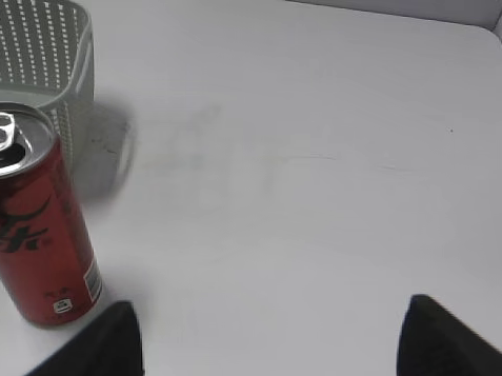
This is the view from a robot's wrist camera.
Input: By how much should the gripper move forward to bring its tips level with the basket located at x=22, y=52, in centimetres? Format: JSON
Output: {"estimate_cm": 38.4}
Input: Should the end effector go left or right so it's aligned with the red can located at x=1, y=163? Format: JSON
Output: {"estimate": "left"}
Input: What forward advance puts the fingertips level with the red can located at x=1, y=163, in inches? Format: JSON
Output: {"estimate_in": 4.9}
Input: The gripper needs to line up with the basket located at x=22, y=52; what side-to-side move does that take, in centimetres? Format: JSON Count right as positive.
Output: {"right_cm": -21.1}
